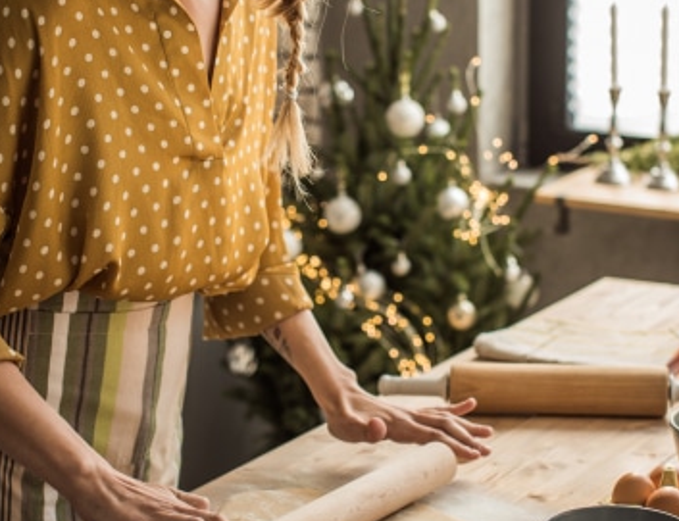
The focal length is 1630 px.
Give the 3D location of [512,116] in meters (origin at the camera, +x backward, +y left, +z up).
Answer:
(-4.25, -0.45, 0.38)

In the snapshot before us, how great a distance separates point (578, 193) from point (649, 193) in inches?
6.2

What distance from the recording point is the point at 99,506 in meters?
1.60

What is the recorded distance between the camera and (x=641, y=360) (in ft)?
7.85

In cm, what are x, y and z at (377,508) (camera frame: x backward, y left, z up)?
(-182, -4, -28)

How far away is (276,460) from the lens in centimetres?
207

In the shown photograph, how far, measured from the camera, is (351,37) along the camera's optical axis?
4.21 meters

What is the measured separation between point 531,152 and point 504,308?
64 cm

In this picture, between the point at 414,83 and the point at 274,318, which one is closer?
the point at 274,318

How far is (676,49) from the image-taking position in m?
4.03

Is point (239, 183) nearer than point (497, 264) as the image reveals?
Yes

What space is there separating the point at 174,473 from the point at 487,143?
2128 millimetres

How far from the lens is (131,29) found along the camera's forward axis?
1.84 metres

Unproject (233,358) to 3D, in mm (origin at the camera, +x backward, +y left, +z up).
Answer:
(-3930, 255, -236)

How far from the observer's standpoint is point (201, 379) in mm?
4082

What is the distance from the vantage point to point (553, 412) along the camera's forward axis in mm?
2218

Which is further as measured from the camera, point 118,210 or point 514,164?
point 514,164

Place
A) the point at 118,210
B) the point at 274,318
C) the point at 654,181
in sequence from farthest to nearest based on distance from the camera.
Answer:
the point at 654,181 > the point at 274,318 > the point at 118,210

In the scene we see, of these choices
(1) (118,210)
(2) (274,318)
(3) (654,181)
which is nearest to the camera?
(1) (118,210)

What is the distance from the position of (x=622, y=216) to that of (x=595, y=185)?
1.11 ft

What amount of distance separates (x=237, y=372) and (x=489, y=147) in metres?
0.87

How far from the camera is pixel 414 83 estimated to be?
3808mm

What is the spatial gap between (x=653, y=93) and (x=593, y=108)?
0.18 metres
